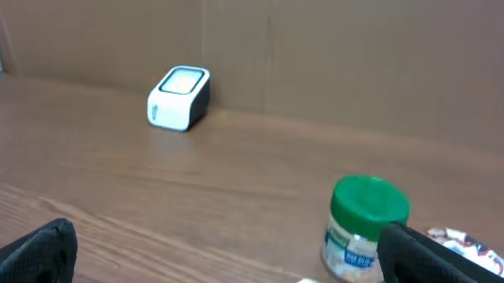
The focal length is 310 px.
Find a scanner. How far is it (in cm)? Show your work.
Position in the image: (179, 97)
Endpoints: (148, 95), (209, 101)
Apparent size = √((209 − 148)² + (101 − 95)²) = 61 px
True size ≈ 11.8 cm
Distance = focal length × true size / apparent size = 310 × 11.8 / 61 = 60.0 cm
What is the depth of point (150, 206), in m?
0.375
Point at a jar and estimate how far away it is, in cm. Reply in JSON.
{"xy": [364, 229], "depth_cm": 25.0}
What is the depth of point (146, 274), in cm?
28.9
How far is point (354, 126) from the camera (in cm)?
59.3
